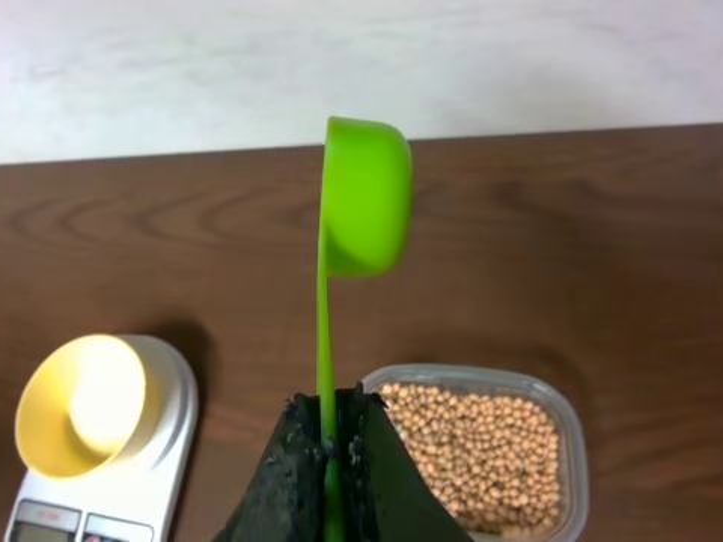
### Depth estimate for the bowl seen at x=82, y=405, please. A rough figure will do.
42 cm.

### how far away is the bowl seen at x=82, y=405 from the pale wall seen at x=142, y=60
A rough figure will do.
35 cm.

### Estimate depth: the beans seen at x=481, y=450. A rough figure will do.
36 cm.

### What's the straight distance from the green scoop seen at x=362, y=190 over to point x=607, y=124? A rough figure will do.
50 cm.

